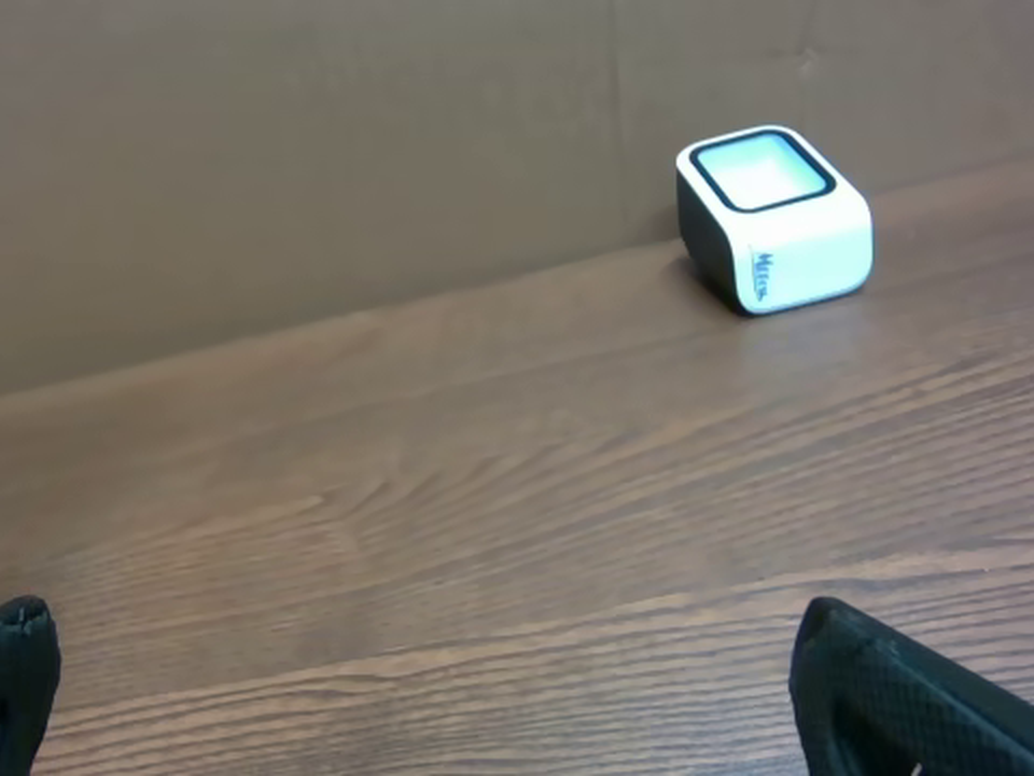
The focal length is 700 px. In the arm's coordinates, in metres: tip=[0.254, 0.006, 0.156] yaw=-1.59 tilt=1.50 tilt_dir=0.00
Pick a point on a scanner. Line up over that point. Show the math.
Scanner: at (774, 220)
Going straight down, the gripper lands: below the image
Gap right in the image ≈ 0.210 m
Gap up in the image ≈ 0.371 m
Image right, in the arm's axes = (cos(yaw), sin(yaw)) = (cos(-1.59), sin(-1.59)) = (-0.019, -1.000)
Image up, in the arm's axes = (-sin(yaw), cos(yaw)) = (1.000, -0.019)
Move = gap right × image right + gap up × image up = 0.210 × (-0.019, -1.000) + 0.371 × (1.000, -0.019) = (0.367, -0.217) m
New position = tip + move = (0.254, 0.006) + (0.367, -0.217) = (0.621, -0.211) m
Distance to move = √(0.367² + (-0.217)²) = 0.426 m
Lined up already (within 0.02 m)? 0.426 ≥ 0.02, so no
